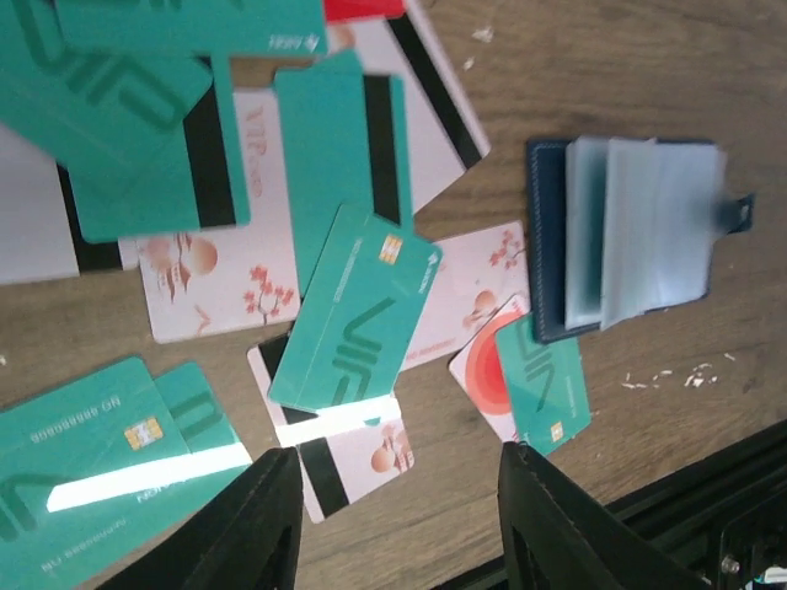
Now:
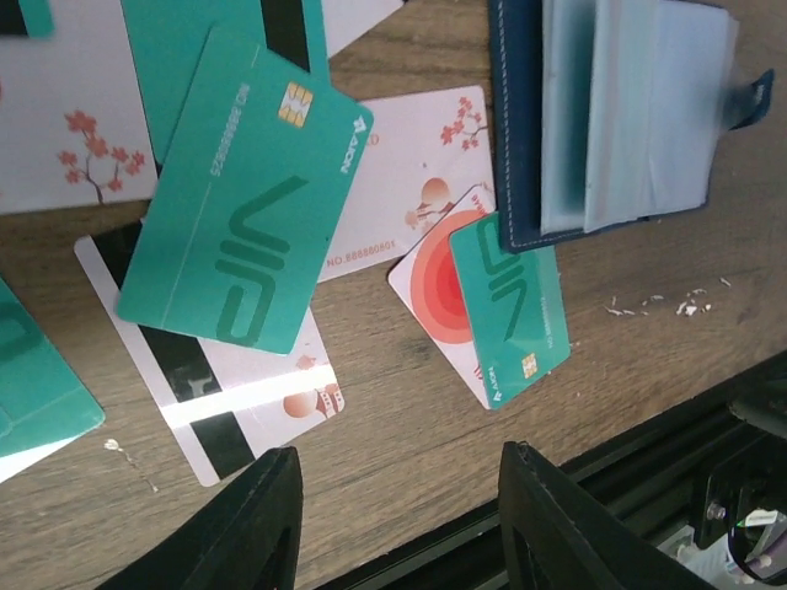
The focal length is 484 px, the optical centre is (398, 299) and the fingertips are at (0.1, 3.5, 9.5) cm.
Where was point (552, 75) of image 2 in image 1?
[574, 211]
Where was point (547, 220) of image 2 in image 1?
[571, 318]
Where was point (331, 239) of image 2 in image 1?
[410, 340]
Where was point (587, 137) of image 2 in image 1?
[602, 254]
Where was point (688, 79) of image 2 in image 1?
[684, 200]
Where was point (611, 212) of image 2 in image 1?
[623, 309]
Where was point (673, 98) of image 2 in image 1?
[672, 217]
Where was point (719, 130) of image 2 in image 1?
[714, 237]
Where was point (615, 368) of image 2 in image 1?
[630, 433]
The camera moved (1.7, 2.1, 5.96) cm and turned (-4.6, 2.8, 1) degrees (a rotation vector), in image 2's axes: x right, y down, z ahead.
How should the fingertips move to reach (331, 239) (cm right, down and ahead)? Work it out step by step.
In image 1: (410, 340)
Lens distortion: small
With the camera's turn undone = (410, 340) rotated by (4.6, -2.8, -1) degrees = (387, 301)
Shift in y = 301 - 239 = 62 px
Pixels from centre = 301 - 299 = 2 px
Depth = (focal length × move down - pixels from centre × move ahead) / shift = (484 × 2.1 - 2 × 5.96) / 62 = (1016.4 - 11.92) / 62 = 1004.48 / 62 = 16.2 cm
Right of the camera = (x - centre x) × depth / focal length = (331 - 398) × 16.2 / 484 = -2.2 cm
Down from the camera = (y - centre y) × depth / focal length = (239 - 299) × 16.2 / 484 = -2.0 cm
Offset = (right, down, depth) - fingertips = (-2.2, -2.0, 16.2) - (0.1, 3.5, 9.5) = (-2.3, -5.5, 6.7) cm
Would the fingertips close on that exact spot? no
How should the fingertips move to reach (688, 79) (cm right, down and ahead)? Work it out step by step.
In image 1: (684, 200)
Lens distortion: small
With the camera's turn undone = (684, 200) rotated by (4.6, -2.8, -1) degrees = (656, 157)
Shift in y = 157 - 79 = 78 px
Pixels from centre = 157 - 299 = -142 px
Depth = (focal length × move down - pixels from centre × move ahead) / shift = (484 × 2.1 - (-142) × 5.96) / 78 = (1016.4 - (-846.32)) / 78 = 1862.72 / 78 = 23.9 cm
Right of the camera ≈ 14.5 cm
Down from the camera ≈ -11.1 cm
Offset = (right, down, depth) - fingertips = (14.5, -11.1, 23.9) - (0.1, 3.5, 9.5) = (14.4, -14.6, 14.4) cm
Would the fingertips close on that exact spot? no
